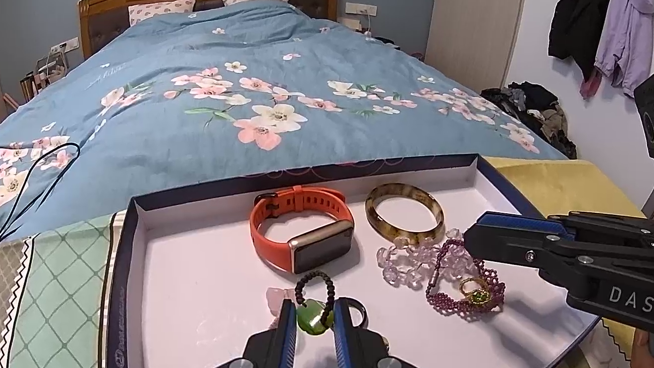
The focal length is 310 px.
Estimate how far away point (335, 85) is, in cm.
73.6
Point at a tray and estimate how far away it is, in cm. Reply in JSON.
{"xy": [190, 283], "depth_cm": 17.1}
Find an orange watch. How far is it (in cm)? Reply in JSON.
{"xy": [316, 247], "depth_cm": 17.4}
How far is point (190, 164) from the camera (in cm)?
37.1
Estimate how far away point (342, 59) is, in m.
0.927
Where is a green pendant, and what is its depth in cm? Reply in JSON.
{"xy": [308, 314], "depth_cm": 12.3}
